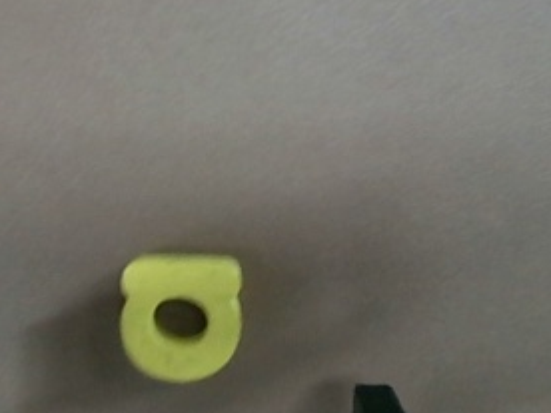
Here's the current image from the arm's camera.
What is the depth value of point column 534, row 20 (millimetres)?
160 mm
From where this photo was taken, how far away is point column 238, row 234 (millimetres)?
165 mm
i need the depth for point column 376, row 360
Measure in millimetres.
170 mm
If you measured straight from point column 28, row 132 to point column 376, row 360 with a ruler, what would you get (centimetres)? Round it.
9 cm
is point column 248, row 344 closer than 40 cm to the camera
yep
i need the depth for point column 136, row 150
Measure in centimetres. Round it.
16 cm
